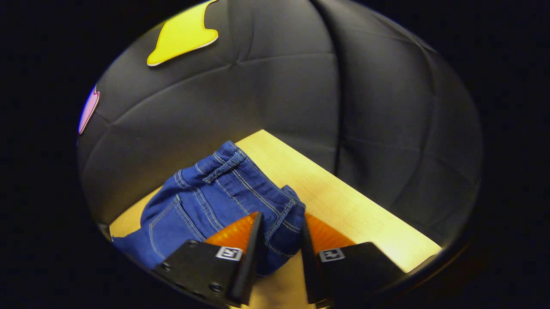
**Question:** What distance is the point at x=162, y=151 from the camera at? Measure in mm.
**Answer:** 267

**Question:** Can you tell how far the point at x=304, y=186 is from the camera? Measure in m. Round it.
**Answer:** 0.25

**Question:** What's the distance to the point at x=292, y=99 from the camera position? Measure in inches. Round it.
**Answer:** 14

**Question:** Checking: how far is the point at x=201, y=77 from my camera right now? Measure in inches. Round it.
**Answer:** 9

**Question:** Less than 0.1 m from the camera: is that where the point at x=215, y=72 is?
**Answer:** No.

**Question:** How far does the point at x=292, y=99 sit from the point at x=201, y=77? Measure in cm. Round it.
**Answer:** 24

